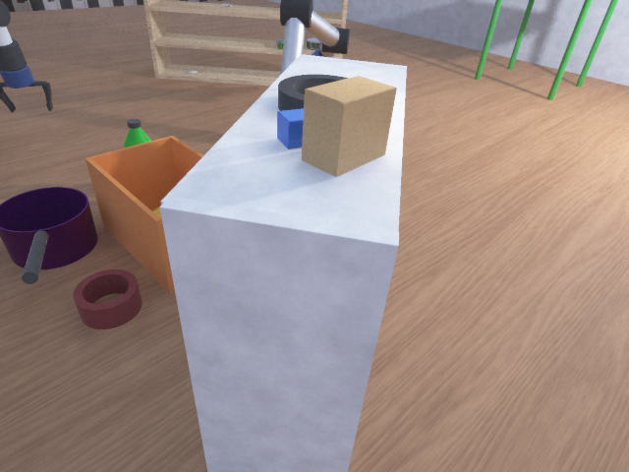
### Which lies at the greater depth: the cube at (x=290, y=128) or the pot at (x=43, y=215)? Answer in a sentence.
I think the pot.

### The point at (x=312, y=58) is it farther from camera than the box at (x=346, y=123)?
yes

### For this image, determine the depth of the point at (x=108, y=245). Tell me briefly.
Looks like 92.0 cm.

